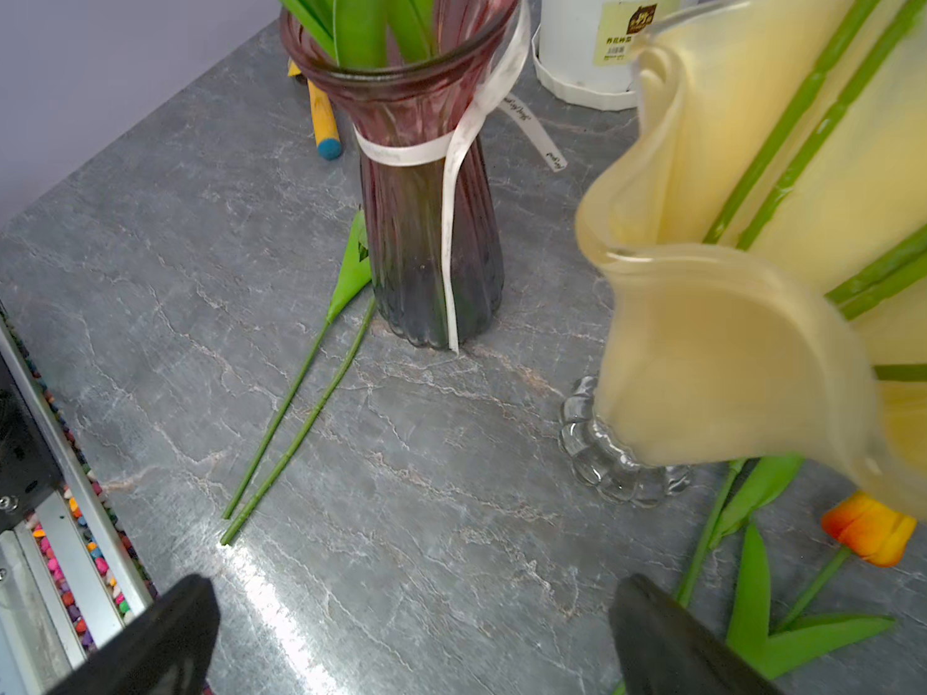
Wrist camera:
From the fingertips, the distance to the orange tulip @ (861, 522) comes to 29 centimetres.
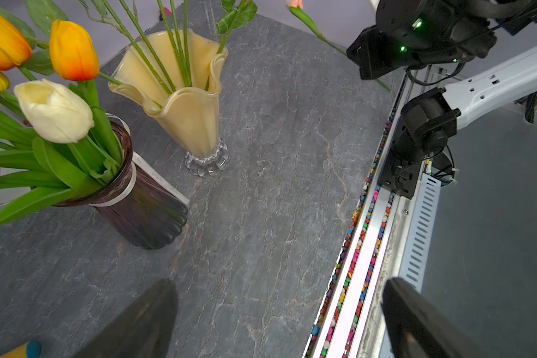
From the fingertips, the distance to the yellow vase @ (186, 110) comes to 26 centimetres.
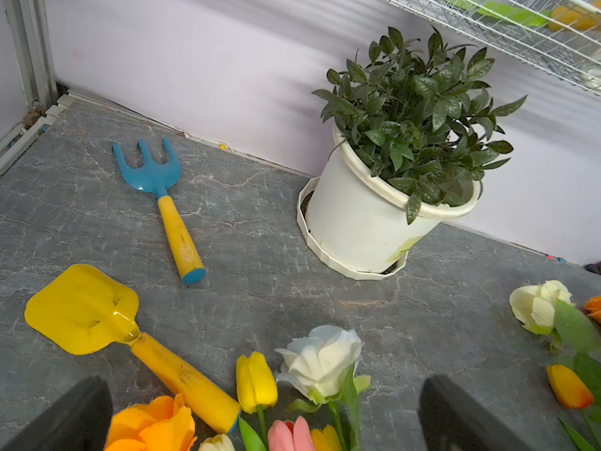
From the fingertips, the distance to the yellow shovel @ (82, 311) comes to 23 centimetres.
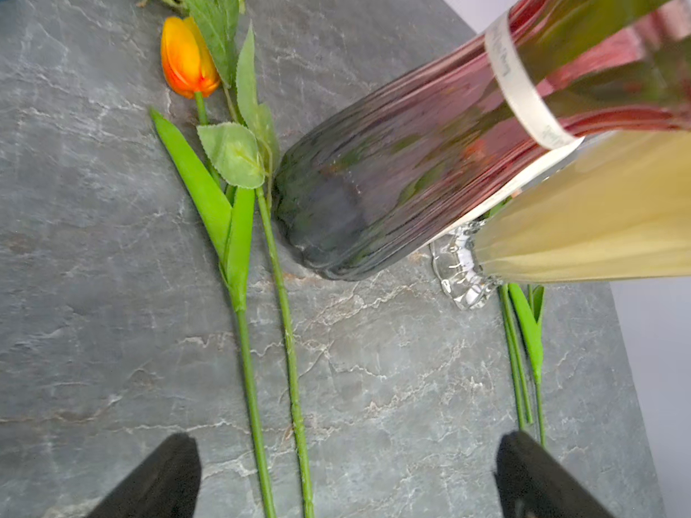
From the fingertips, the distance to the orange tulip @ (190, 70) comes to 21 centimetres.
